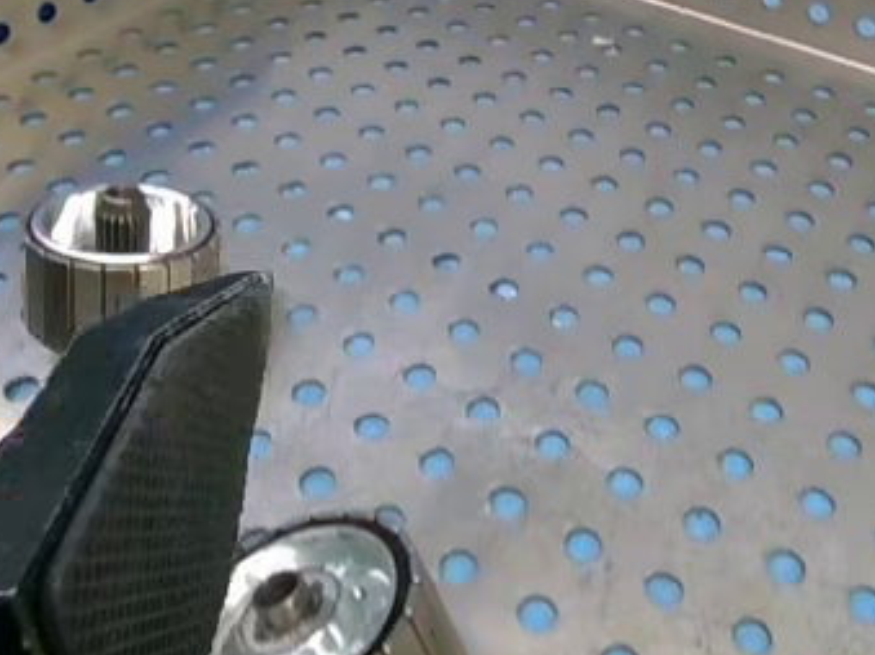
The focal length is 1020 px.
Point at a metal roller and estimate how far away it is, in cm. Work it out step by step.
Location: (109, 248)
Endpoints: (24, 290), (200, 204)
Size in the image = √((200 - 24)² + (290 - 204)²) = 196 px
Physical size ≈ 3.3 cm
Distance from the camera = focal length × physical size / size in the image = 1020 × 3.3 / 196 = 17.2 cm
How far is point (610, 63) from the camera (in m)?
0.292
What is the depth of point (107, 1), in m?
0.290
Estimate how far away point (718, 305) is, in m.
0.218
